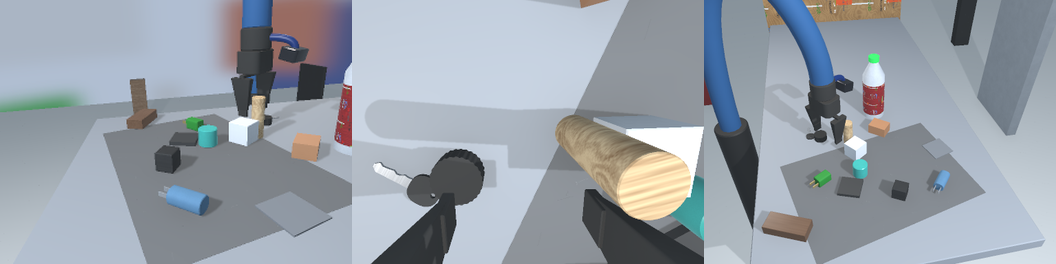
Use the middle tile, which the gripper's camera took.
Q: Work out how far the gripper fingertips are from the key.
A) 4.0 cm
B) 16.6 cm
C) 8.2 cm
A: C)
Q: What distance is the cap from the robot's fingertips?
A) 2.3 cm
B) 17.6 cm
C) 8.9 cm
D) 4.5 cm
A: D)
